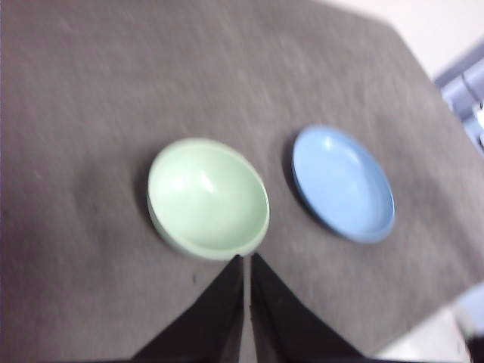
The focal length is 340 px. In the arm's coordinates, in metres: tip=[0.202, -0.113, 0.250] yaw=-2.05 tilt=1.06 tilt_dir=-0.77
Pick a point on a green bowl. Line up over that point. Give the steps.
Green bowl: pixel (208, 197)
Spot straight below the gripper: below the image
Error right in the image ≈ 0.056 m
Error up in the image ≈ 0.176 m
Image right, in the arm's axes = (cos(yaw), sin(yaw)) = (cos(-2.05), sin(-2.05)) = (-0.461, -0.887)
Image up, in the arm's axes = (-sin(yaw), cos(yaw)) = (0.887, -0.461)
Move = error right × image right + error up × image up = 0.056 × (-0.461, -0.887) + 0.176 × (0.887, -0.461) = (0.130, -0.131) m
Target = tip + move = (0.202, -0.113) + (0.130, -0.131) = (0.332, -0.244) m
Distance to move = √(0.130² + (-0.131)²) = 0.185 m
Already lined up (within 0.02 m)? 0.185 ≥ 0.02, so no
